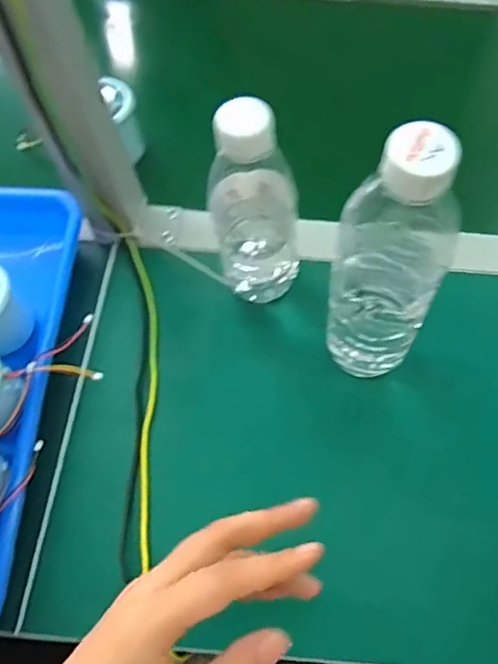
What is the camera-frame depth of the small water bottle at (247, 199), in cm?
40.9
